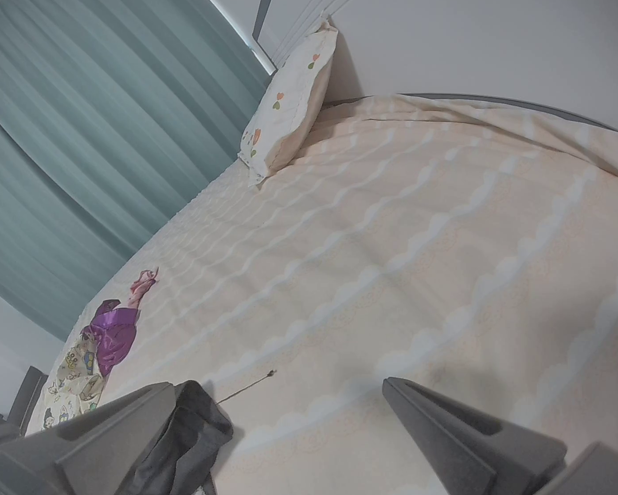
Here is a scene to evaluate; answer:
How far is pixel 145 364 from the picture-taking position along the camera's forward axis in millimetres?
287

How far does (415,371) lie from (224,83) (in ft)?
5.313

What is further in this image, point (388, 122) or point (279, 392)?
point (388, 122)

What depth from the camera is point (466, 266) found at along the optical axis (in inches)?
6.41

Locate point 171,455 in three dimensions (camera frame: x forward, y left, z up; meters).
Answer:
(0.128, 0.113, -0.180)

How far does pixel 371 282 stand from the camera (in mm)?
199

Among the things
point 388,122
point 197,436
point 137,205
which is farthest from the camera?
point 137,205

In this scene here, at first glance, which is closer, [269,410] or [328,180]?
[269,410]

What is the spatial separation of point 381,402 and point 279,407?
0.264ft

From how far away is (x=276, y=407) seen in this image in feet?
0.510

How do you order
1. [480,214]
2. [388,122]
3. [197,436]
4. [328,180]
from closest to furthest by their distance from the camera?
[197,436], [480,214], [328,180], [388,122]

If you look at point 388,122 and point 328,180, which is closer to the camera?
point 328,180

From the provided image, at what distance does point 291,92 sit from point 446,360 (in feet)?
1.864

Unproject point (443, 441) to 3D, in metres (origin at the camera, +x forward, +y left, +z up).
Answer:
(0.048, -0.042, -0.054)

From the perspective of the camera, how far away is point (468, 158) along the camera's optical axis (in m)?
0.244

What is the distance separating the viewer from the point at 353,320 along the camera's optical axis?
18.1 centimetres

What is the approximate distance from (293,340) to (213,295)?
7.04 inches

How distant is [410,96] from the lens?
405 millimetres

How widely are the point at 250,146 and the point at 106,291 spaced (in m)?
1.141

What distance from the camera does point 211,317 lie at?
0.927 ft

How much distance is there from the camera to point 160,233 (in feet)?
3.334

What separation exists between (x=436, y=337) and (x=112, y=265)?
6.849ft

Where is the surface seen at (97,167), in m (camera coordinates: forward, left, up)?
(1.094, 1.362, 0.576)
